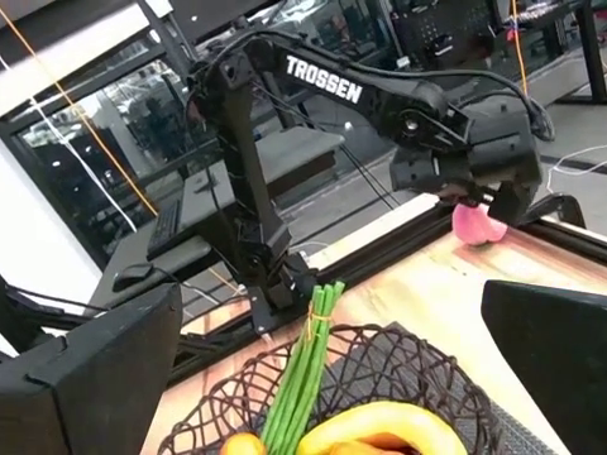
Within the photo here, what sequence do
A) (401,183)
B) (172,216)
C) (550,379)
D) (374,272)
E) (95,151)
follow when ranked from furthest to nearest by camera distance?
(95,151) > (172,216) > (374,272) > (401,183) > (550,379)

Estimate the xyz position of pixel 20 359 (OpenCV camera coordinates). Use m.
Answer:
(-0.045, 0.021, 0.064)

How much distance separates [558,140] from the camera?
2723 mm

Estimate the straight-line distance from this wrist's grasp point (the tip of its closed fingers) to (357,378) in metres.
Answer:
0.37

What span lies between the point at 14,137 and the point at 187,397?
3.46 meters

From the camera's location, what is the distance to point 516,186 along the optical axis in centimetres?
48.0

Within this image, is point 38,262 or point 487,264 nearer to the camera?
point 487,264

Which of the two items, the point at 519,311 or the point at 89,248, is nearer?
the point at 519,311

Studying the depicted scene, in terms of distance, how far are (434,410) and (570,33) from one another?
4.65 metres

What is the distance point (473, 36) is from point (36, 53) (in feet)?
10.04

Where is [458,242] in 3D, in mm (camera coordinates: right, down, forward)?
(253, 24, 672)

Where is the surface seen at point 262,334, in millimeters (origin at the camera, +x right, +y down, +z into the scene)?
(-67, 173, 662)

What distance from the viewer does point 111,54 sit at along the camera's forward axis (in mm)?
3223

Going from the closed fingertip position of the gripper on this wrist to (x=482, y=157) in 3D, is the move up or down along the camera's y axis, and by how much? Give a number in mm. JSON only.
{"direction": "up", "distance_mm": 96}

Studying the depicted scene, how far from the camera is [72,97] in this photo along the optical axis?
322.3cm

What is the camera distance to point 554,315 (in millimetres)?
82

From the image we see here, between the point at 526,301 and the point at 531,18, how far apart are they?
2.86 meters

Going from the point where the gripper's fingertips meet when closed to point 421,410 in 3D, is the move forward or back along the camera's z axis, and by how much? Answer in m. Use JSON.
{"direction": "forward", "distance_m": 0.237}

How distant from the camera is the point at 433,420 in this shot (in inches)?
13.19

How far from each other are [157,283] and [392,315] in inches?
24.77

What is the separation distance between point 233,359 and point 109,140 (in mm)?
3262

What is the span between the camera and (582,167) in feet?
7.58

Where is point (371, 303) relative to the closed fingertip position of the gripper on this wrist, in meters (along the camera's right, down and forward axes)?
(0.095, 0.099, 0.523)

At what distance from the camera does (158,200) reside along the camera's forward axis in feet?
11.79

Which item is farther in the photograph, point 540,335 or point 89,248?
point 89,248

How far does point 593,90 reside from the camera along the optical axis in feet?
9.48

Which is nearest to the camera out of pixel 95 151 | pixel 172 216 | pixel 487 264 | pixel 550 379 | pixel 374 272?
pixel 550 379
